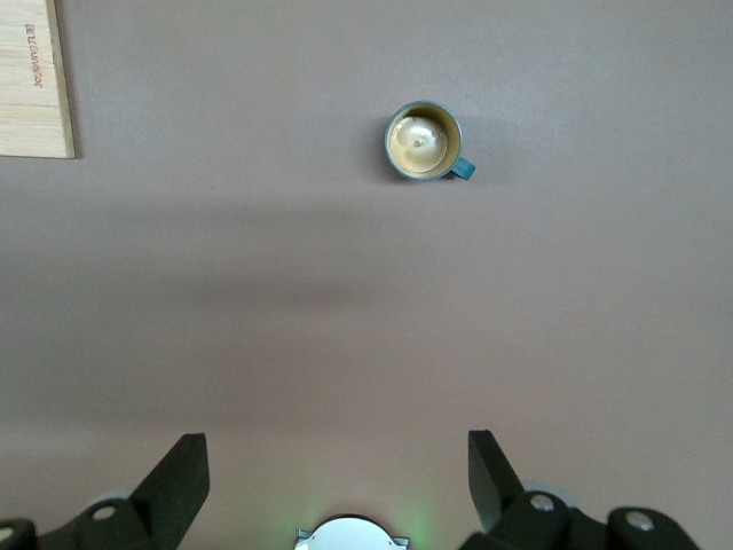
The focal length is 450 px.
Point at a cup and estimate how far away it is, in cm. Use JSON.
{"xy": [424, 138], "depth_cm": 56.1}
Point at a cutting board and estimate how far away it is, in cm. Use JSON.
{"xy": [34, 103], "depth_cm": 55.5}
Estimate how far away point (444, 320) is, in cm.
62.4
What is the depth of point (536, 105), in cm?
54.5
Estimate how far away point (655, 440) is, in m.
0.657
